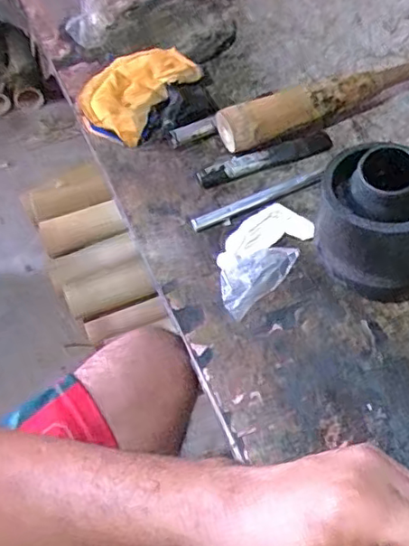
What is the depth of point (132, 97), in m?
0.71
